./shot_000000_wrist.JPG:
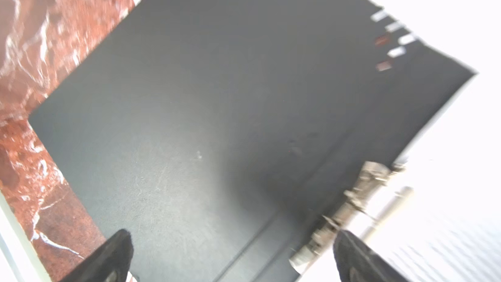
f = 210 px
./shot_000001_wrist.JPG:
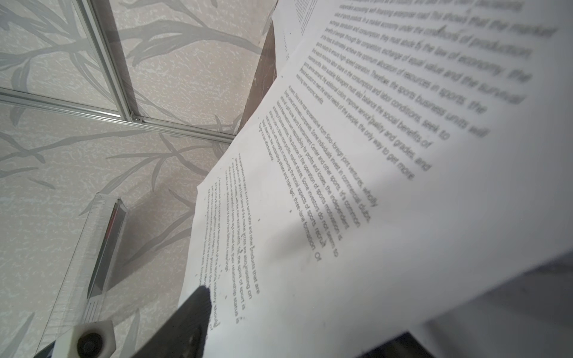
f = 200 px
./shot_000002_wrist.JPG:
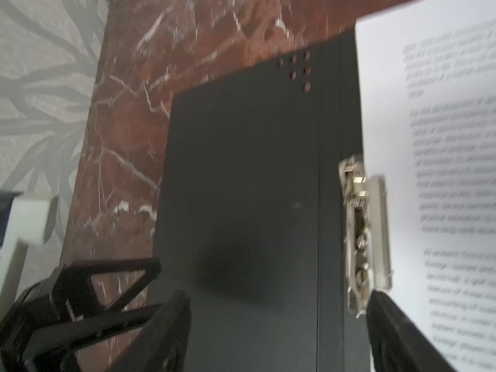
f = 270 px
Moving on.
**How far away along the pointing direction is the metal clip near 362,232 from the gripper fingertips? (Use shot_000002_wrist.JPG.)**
0.08m.

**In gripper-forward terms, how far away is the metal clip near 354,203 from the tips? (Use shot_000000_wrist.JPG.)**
0.05m.

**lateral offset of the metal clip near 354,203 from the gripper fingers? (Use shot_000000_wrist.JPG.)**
0.09m to the right.

